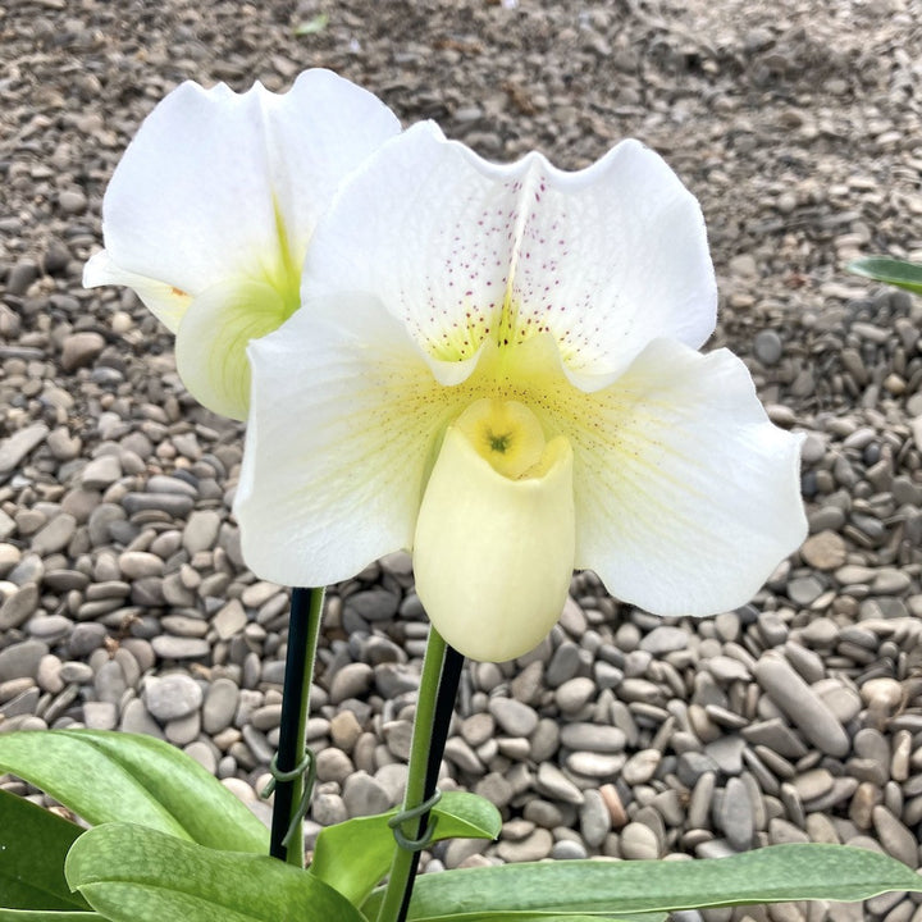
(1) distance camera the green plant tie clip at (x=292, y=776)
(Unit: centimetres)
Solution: 34.4 cm
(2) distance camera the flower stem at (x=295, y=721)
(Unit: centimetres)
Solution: 33.9 cm
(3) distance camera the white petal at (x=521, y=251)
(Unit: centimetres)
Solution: 26.6 cm
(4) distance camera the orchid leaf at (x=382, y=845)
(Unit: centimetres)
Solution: 38.4 cm
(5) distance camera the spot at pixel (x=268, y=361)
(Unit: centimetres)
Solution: 25.3 cm
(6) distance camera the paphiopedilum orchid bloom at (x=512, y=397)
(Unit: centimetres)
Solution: 28.1 cm
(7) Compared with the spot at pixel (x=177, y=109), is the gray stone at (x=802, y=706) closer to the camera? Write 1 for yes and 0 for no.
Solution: 0
